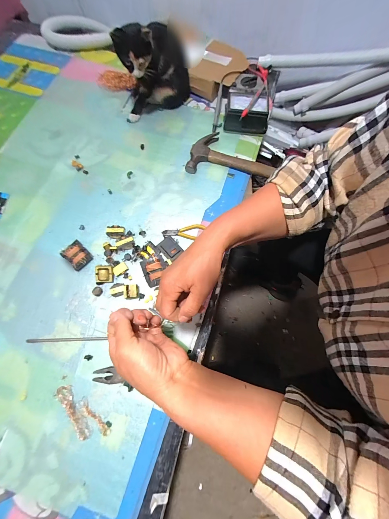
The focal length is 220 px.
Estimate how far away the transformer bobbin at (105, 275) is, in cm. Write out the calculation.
Opposite edges: (95, 275), (114, 275)
Physical size: about 4.3 cm
Apparent size = 114 - 95 = 19 px
Distance from the camera = focal length * physical size / apparent size = 220 * 4.3 / 19 = 49.8 cm
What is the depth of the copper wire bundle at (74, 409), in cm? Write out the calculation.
Opposite edges: (60, 386), (86, 439)
Physical size: about 11.3 cm
Apparent size = sqrt((86 - 60)^2 + (439 - 386)^2) = 59 px
Distance from the camera = focal length * physical size / apparent size = 220 * 11.3 / 59 = 42.1 cm
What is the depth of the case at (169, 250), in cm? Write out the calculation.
Opposite edges: (162, 240), (178, 256)
Physical size: about 5.2 cm
Apparent size = sqrt((178 - 162)^2 + (256 - 240)^2) = 23 px
Distance from the camera = focal length * physical size / apparent size = 220 * 5.2 / 23 = 49.7 cm
